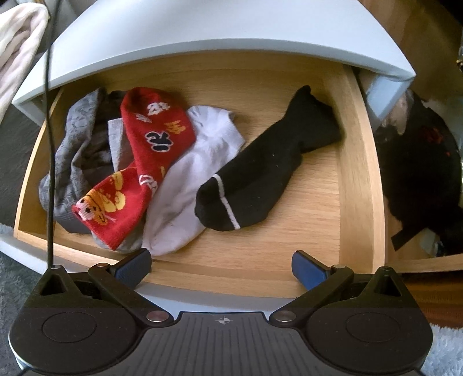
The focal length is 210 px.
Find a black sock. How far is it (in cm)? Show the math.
Pixel: (237, 199)
Edges: (247, 146), (286, 185)
Size in pixels = sqrt((286 - 247)^2 + (185 - 146)^2) = 55 px
Actual size ≈ 5.1 cm
Distance = focal length * actual size / size in pixels = 210 * 5.1 / 55 = 19.5 cm
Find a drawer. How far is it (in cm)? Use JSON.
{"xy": [328, 213], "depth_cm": 20.0}
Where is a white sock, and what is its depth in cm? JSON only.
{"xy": [172, 225], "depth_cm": 19.4}
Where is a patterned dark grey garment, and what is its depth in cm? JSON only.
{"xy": [84, 162], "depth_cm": 20.1}
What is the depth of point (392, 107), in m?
0.141
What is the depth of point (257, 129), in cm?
22.8
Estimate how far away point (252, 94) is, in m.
0.238
